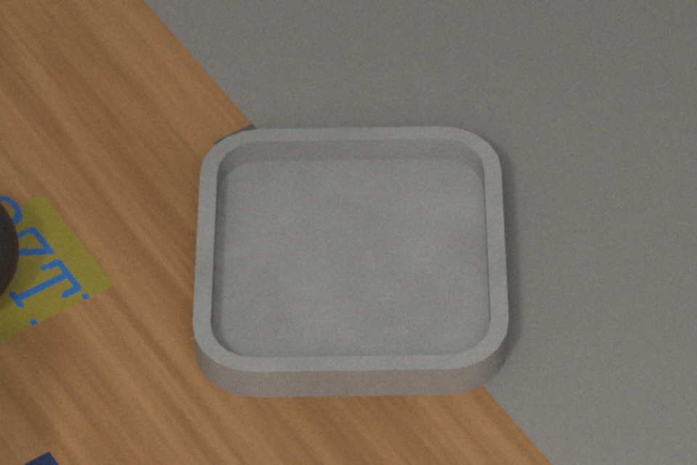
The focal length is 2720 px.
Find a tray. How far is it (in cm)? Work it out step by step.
Pixel: (351, 263)
Edges: (195, 264), (505, 259)
Size in the image = sqrt((505 - 195)**2 + (264 - 259)**2) = 310 px
Real size ~ 9.7 cm
Depth = focal length * real size / size in the image = 2720 * 9.7 / 310 = 85.1 cm
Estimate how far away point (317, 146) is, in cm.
88.7
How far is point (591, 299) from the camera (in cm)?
85.5
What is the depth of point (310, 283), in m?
0.858
